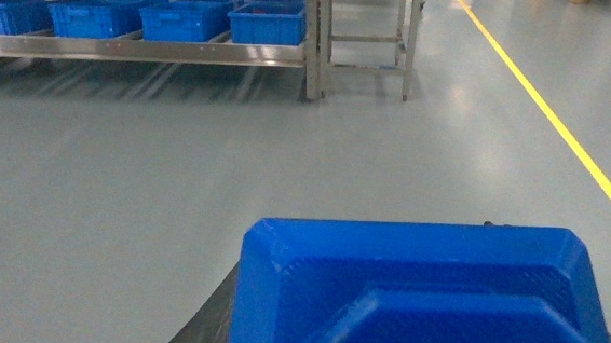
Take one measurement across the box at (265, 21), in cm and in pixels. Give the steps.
Physical size ≈ 35.9 cm
Opposite edges: (231, 21), (304, 23)
Size in pixels = √((304 - 231)² + (23 - 21)²) = 73 px
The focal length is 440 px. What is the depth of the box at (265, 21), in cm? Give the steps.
Distance = focal length × physical size / size in pixels = 440 × 35.9 / 73 = 216.4 cm
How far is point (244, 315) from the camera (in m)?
0.069
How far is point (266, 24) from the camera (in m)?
2.143
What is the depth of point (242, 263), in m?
0.074
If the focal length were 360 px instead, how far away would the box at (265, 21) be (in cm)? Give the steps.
Distance = focal length × physical size / size in pixels = 360 × 35.9 / 73 = 177.0 cm
